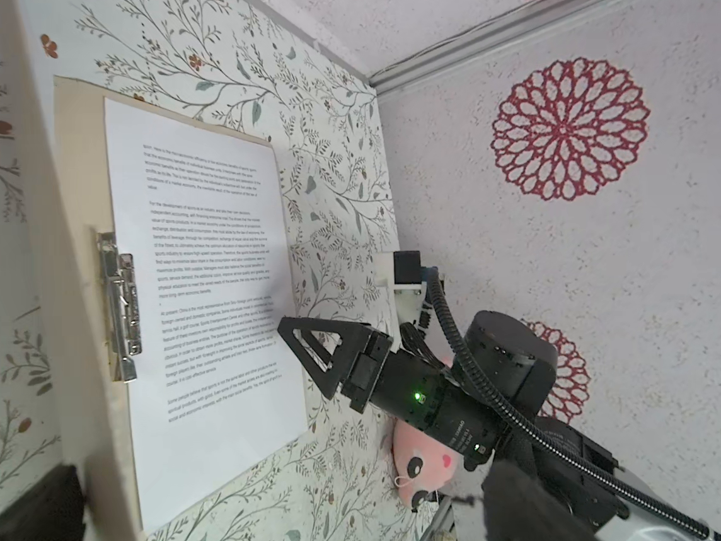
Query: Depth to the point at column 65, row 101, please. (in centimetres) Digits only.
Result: 25.8
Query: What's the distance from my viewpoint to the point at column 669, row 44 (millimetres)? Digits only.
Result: 659
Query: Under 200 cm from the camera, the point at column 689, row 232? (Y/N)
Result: Y
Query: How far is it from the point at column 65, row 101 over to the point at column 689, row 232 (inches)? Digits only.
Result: 30.3
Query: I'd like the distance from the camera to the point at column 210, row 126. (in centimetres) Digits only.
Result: 38.3
